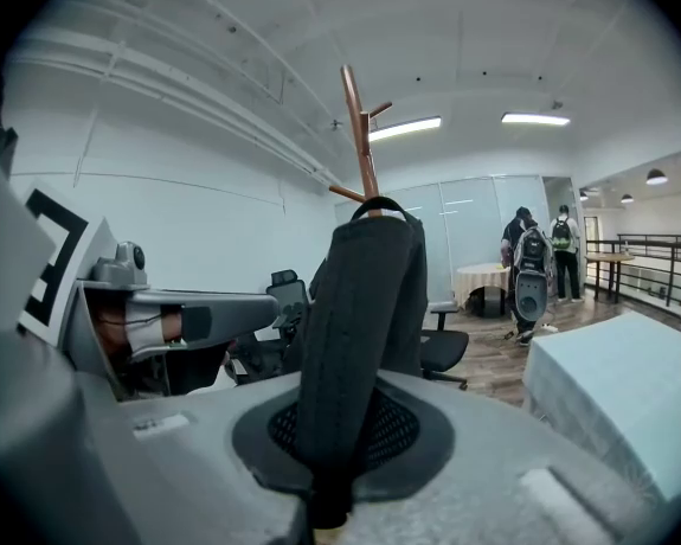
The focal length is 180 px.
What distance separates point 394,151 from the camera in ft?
10.401

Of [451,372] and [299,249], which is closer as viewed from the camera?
[451,372]

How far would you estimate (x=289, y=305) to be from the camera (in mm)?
2133

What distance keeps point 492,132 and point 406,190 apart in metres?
2.282

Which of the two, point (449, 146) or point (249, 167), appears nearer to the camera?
point (249, 167)

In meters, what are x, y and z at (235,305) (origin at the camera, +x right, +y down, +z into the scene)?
(-0.074, 0.022, 0.115)

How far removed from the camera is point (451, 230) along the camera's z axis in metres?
2.993

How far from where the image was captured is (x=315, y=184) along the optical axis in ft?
11.612

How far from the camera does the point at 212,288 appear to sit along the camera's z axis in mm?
1625

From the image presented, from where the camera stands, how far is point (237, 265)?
1918 millimetres

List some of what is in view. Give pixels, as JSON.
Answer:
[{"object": "cap", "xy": [522, 213]}]

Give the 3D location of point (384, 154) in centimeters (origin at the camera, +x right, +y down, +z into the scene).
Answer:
(87.8, -245.6, 326.4)

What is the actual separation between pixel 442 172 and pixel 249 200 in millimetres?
3410

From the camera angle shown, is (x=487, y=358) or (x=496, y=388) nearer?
(x=496, y=388)

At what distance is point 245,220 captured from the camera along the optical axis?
2066mm

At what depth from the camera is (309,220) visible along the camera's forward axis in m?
3.241

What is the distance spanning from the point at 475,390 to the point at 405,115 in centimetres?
402.0

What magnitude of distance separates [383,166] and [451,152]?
1429mm
